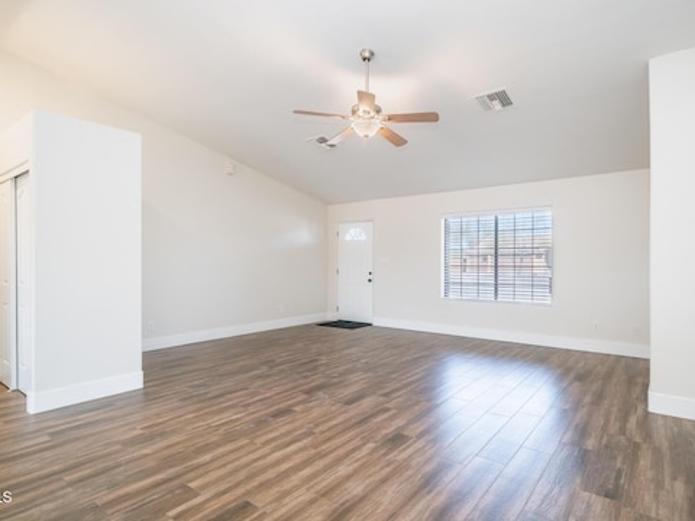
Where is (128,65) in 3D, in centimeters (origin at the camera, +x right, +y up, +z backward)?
(-240, 216, -458)

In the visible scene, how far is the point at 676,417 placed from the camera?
2923mm

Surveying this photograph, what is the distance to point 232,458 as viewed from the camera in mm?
2595

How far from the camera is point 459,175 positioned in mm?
5928

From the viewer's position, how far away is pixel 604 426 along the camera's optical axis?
2814 mm

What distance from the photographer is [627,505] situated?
1.87 metres

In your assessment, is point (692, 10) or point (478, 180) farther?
point (478, 180)

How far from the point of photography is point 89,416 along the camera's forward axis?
342 cm

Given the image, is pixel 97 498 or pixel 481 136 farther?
pixel 481 136

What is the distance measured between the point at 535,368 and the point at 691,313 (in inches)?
72.3

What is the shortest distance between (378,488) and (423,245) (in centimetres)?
522

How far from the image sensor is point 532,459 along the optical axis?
2.38 metres

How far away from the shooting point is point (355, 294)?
8008 mm

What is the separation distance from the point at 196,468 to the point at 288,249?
5.42 m

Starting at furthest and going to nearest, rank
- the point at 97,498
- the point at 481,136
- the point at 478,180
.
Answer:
1. the point at 478,180
2. the point at 481,136
3. the point at 97,498

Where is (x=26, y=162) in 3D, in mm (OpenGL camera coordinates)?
(-2844, 876, -3790)

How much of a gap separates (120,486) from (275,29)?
3.58 meters

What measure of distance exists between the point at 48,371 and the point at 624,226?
260 inches

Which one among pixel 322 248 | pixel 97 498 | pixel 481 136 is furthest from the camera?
pixel 322 248

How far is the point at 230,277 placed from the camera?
680cm

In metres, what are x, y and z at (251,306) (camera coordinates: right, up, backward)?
(-1.67, -0.81, -7.07)

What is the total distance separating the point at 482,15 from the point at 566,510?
3.31m
